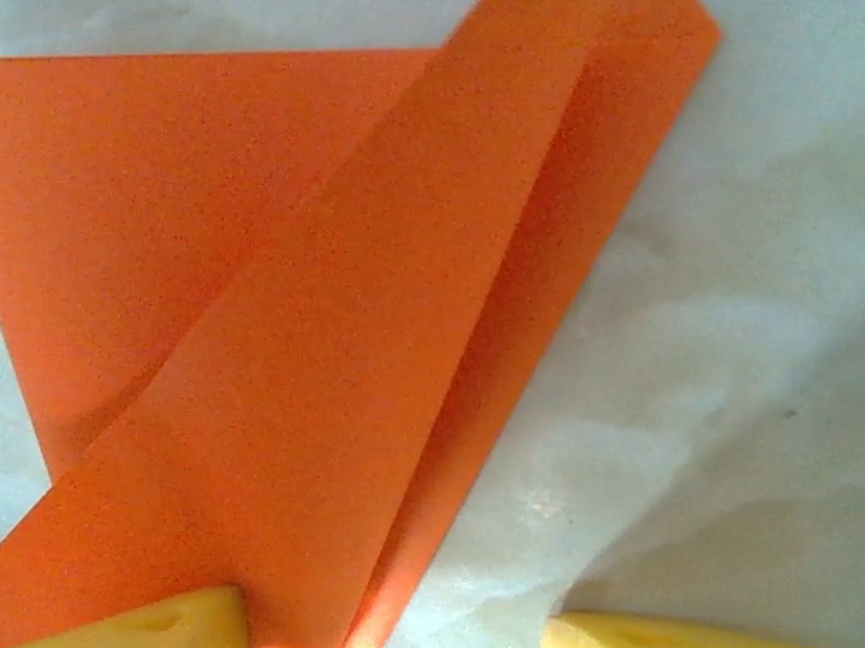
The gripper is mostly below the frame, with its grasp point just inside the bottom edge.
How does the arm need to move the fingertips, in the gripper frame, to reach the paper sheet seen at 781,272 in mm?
Right 32 mm, then up 53 mm, then back 9 mm
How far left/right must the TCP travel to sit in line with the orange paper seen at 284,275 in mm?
Left 16 mm
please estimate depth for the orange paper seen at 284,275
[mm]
73 mm
